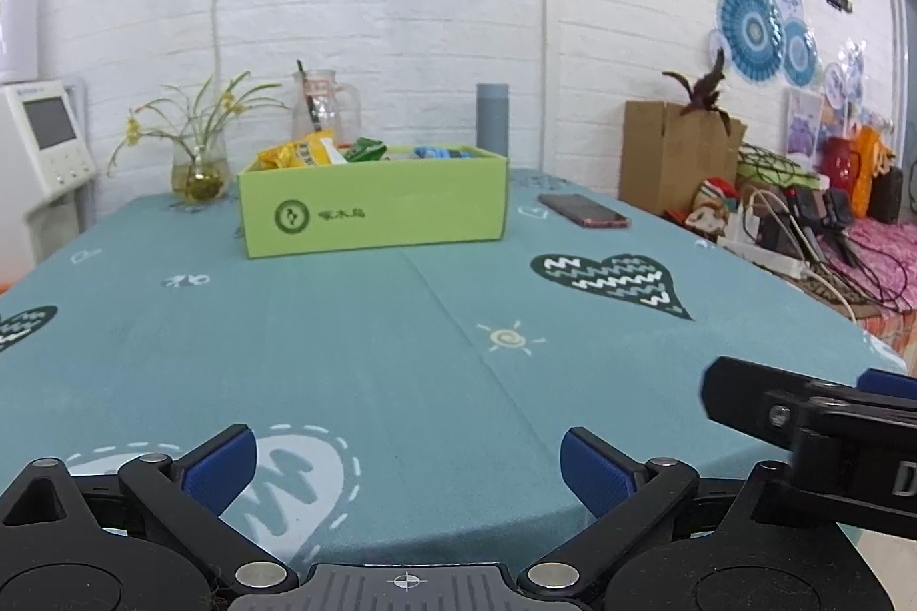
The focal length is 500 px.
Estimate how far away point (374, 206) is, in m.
0.501
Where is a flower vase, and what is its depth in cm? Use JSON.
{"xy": [196, 170], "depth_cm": 77.2}
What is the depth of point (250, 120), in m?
0.884
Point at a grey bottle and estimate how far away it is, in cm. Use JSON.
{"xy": [493, 120], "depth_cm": 82.9}
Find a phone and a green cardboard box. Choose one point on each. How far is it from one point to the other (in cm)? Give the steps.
Phone: at (584, 210), depth: about 65.2 cm
Green cardboard box: at (373, 210), depth: about 50.2 cm
Offset across the image: about 28.2 cm
Depth offset = 65.2 - 50.2 = 15.0 cm
Total distance = sqrt(offset across the image^2 + depth offset^2) = sqrt(28.2^2 + 15.0^2) = 31.9 cm
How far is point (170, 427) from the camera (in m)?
0.253
